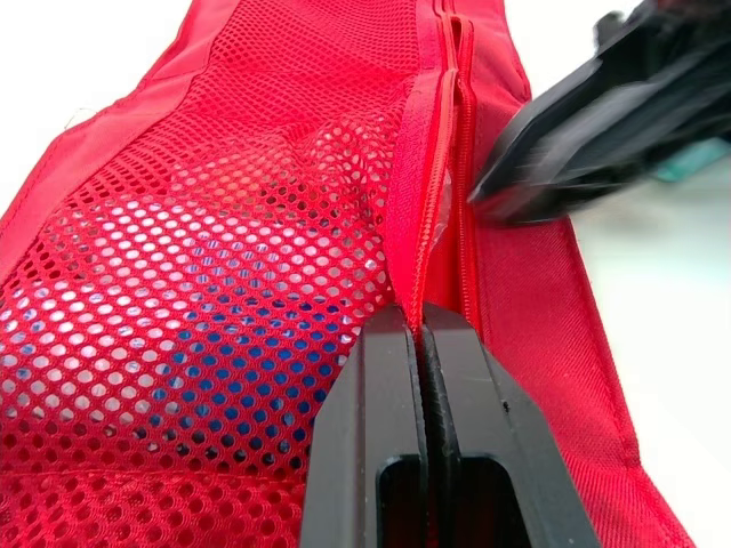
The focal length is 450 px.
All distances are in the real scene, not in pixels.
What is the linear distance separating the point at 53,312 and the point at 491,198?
115 millimetres

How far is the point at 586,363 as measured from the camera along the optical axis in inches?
4.60

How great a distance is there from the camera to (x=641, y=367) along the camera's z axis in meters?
0.114

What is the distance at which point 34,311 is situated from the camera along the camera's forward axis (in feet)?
0.332

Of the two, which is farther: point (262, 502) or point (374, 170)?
point (374, 170)

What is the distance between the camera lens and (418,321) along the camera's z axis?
0.082 metres

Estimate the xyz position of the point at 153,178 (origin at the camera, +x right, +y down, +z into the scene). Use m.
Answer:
(-0.064, -0.029, 0.133)

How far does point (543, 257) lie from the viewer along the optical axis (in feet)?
0.435

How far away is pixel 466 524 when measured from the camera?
0.061 m

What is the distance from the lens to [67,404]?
90 mm

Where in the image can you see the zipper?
(441,170)

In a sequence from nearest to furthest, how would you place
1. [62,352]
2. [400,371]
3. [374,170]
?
1. [400,371]
2. [62,352]
3. [374,170]

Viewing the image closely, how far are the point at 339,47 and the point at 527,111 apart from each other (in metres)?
0.087

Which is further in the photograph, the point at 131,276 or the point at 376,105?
the point at 376,105

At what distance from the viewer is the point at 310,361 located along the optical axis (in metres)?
0.097

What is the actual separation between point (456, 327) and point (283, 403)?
0.132 ft

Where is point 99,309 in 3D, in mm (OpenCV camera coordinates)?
(-61, 8, 102)

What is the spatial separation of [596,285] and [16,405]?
0.474ft
